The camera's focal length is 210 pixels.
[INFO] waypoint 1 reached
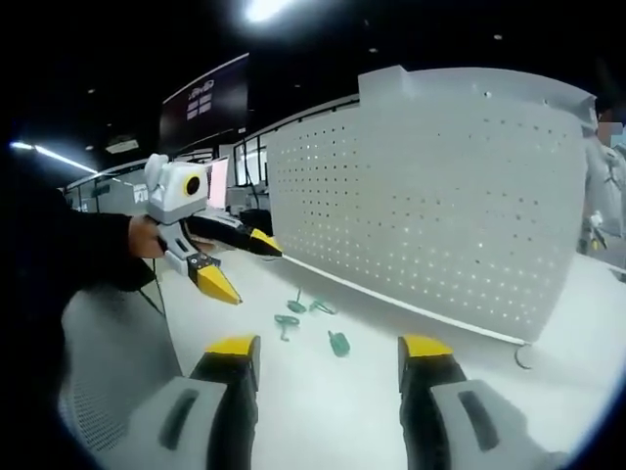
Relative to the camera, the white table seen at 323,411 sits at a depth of 180 mm.
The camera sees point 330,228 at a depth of 453 mm.
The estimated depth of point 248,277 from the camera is 510 mm.
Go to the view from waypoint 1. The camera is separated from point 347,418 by 169 mm.
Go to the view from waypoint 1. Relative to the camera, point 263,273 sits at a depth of 532 mm.
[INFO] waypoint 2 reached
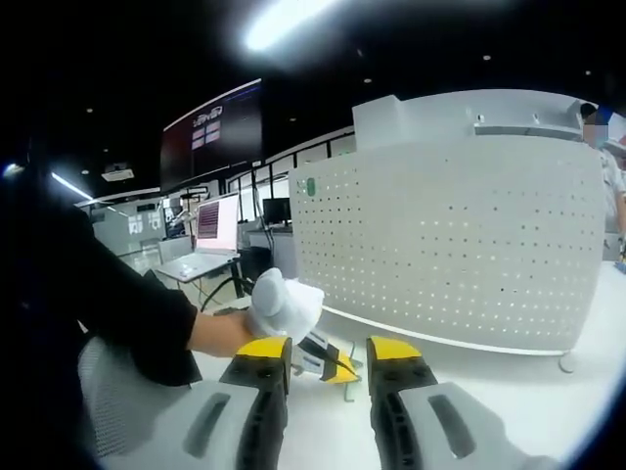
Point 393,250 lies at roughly 371 mm from the camera.
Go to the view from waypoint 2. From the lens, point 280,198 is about 3012 mm away.
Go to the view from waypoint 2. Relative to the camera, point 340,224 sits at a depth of 444 mm.
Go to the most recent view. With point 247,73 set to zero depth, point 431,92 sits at 320 mm.
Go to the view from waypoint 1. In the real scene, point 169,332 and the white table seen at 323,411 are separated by 316 mm, point to point.
